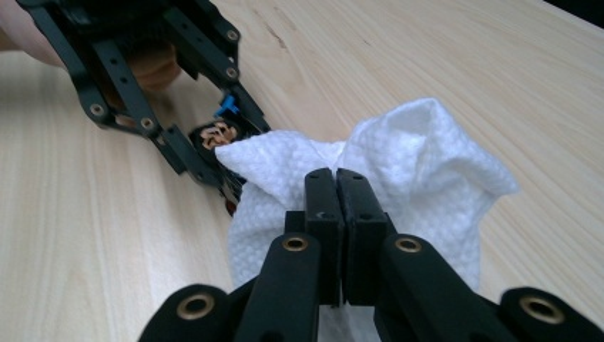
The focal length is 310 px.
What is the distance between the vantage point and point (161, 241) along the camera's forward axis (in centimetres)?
18.1

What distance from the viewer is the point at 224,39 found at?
176 millimetres

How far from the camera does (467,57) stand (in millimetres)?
302

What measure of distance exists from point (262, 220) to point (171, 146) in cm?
8.2

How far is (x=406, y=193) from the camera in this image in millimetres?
91

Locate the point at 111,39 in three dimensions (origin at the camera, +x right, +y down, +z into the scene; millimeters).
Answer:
(-96, -67, 155)

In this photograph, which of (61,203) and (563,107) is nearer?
(61,203)

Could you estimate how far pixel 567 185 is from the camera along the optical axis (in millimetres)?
207

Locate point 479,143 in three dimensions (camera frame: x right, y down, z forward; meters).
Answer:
(0.133, -0.021, 0.231)

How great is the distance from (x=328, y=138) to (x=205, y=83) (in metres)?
0.124

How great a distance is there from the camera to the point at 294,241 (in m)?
0.070

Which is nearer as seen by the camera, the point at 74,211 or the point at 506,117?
the point at 74,211

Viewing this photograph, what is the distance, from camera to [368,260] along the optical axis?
0.243 ft

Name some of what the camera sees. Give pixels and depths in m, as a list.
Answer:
- white textured wet wipe [399, 164]: 0.091 m

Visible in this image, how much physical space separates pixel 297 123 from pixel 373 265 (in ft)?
0.589

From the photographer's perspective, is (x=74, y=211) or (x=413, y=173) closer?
(x=413, y=173)

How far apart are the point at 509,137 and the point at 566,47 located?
0.172 m

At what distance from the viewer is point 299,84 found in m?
0.273
